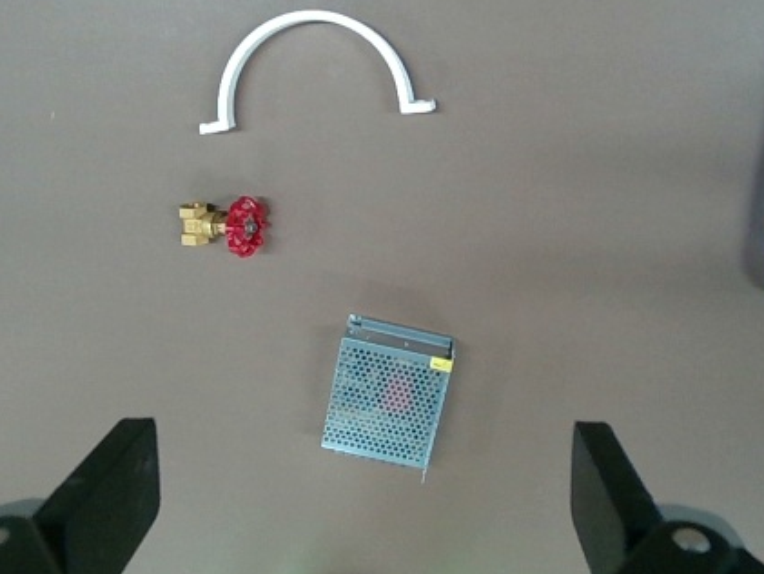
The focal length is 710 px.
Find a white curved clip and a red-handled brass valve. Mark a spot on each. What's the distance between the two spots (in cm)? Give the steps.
White curved clip: at (409, 106), depth ≈ 58.0 cm
Red-handled brass valve: at (244, 222), depth ≈ 59.9 cm
Difference in the image plane ≈ 17.0 cm
Depth difference = 59.9 − 58.0 = 1.9 cm
Straight-line distance = √(difference in the image plane² + depth difference²) = √(17.0² + 1.9²) = 17.1 cm
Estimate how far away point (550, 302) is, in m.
0.63
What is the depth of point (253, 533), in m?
0.70
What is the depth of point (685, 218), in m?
0.61
